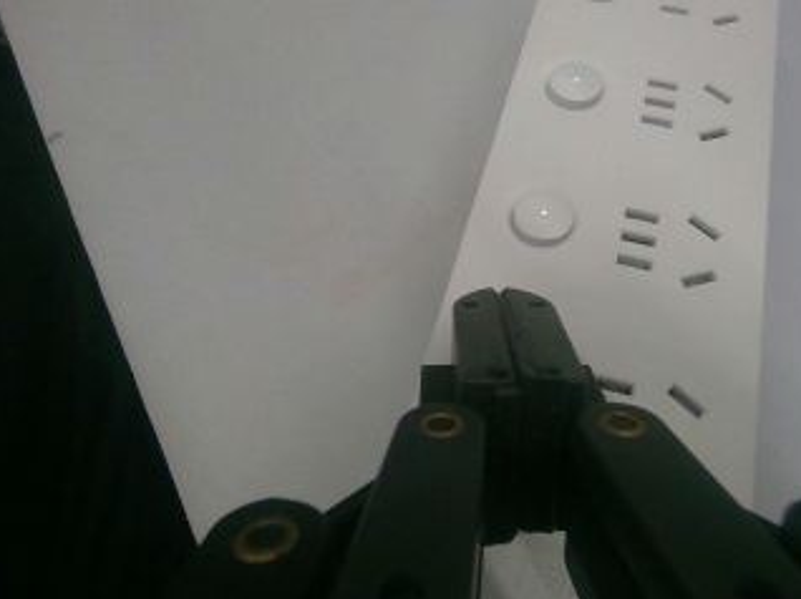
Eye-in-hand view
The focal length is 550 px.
1. If air were blown at the power strip from the outside inward toward the photo's middle, which way would the power strip be pushed, right or left?
Left.
2. To drag the round button at pixel (575, 81) toward the middle of the image, which side of it do you hold, right or left?
Left.
3. If you push the power strip toward the centre of the photo, on which side of it are you, right or left?
Right.
